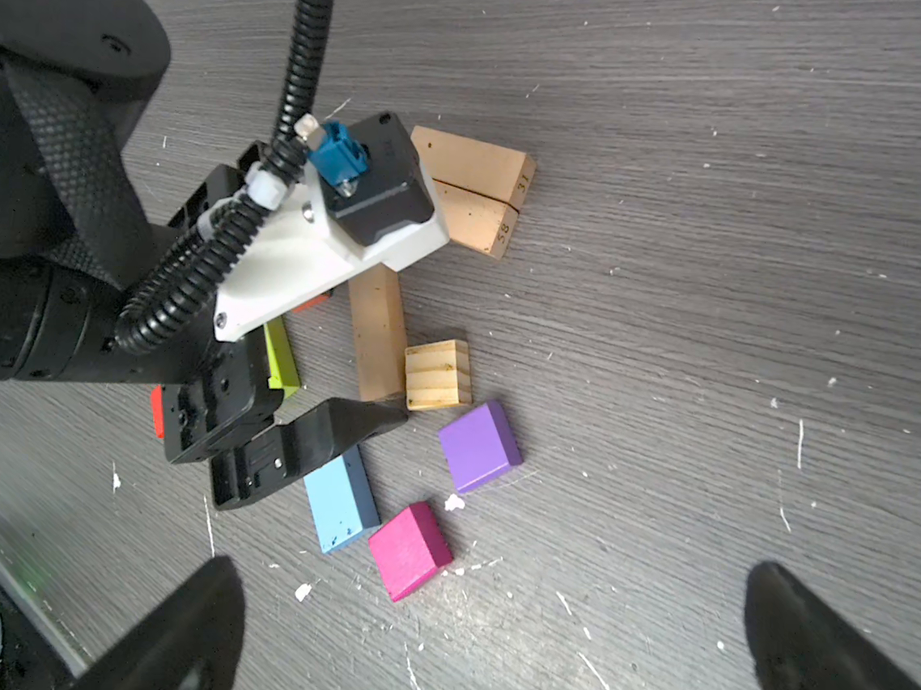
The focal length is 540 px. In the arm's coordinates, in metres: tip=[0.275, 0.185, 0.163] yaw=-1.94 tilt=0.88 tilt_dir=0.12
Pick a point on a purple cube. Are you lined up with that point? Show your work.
Purple cube: pixel (475, 439)
Going straight down, the gripper lands at: (671, 503)
Error right in the picture ≈ -0.081 m
Error up in the picture ≈ 0.023 m
Picture right, in the arm's axes = (cos(yaw), sin(yaw)) = (cos(-1.94), sin(-1.94)) = (-0.361, -0.933)
Picture up, in the arm's axes = (-sin(yaw), cos(yaw)) = (0.933, -0.361)
Move = error right * picture right + error up * picture up = -0.081 * (-0.361, -0.933) + 0.023 * (0.933, -0.361) = (0.051, 0.067) m
Goal = tip + move = (0.275, 0.185) + (0.051, 0.067) = (0.326, 0.252) m
Distance to move = sqrt(0.051^2 + 0.067^2) = 0.084 m
Lined up (within 0.02 m)? 0.084 >= 0.02, so no
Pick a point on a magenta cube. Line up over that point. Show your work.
Magenta cube: pixel (410, 550)
Going straight down, the gripper lands at: (671, 503)
Error right in the picture ≈ -0.115 m
Error up in the picture ≈ -0.022 m
Picture right, in the arm's axes = (cos(yaw), sin(yaw)) = (cos(-1.94), sin(-1.94)) = (-0.361, -0.933)
Picture up, in the arm's axes = (-sin(yaw), cos(yaw)) = (0.933, -0.361)
Move = error right * picture right + error up * picture up = -0.115 * (-0.361, -0.933) + (-0.022) * (0.933, -0.361) = (0.021, 0.115) m
Goal = tip + move = (0.275, 0.185) + (0.021, 0.115) = (0.296, 0.300) m
Distance to move = sqrt(0.021^2 + 0.115^2) = 0.117 m
Already lined up (within 0.02 m)? 0.117 >= 0.02, so no
